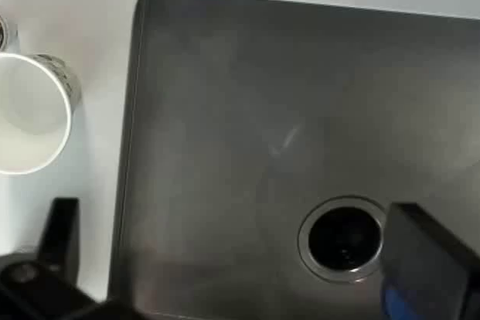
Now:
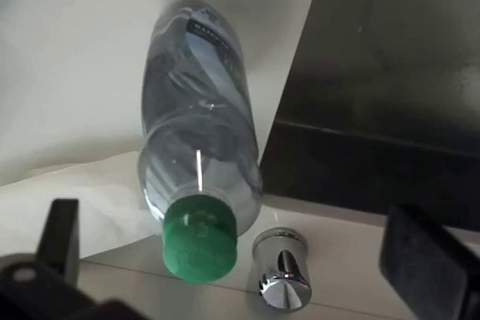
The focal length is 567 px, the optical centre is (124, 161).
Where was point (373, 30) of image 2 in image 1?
[209, 237]
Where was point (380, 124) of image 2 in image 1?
[232, 309]
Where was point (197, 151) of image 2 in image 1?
out of view
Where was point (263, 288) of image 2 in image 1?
out of view
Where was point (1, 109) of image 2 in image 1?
out of view
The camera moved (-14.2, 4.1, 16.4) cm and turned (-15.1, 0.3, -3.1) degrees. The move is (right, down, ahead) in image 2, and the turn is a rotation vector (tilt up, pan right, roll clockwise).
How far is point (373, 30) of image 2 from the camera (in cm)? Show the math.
Same point in image 1: (209, 237)
Lens distortion: small
Corrected for the turn = (209, 237) rotated by (15.1, -0.3, 3.1) degrees = (206, 91)
Shift in x = 206 - 373 = -167 px
Pixels from centre = 206 - 124 = 82 px
Depth = (focal length × move right - pixels from centre × move ahead) / shift = (567 × (-14.2) - 82 × 16.4) / (-167) = (-8051.4 - 1344.8) / (-167) = -9396.2 / (-167) = 56.3 cm
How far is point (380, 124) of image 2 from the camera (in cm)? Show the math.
Same point in image 1: (232, 309)
Lens distortion: small
Corrected for the turn = (232, 309) rotated by (15.1, -0.3, 3.1) degrees = (221, 162)
Shift in x = 221 - 380 = -159 px
Pixels from centre = 221 - 124 = 97 px
Depth = (focal length × move right - pixels from centre × move ahead) / shift = (567 × (-14.2) - 97 × 16.4) / (-159) = (-8051.4 - 1590.8) / (-159) = -9642.2 / (-159) = 60.6 cm
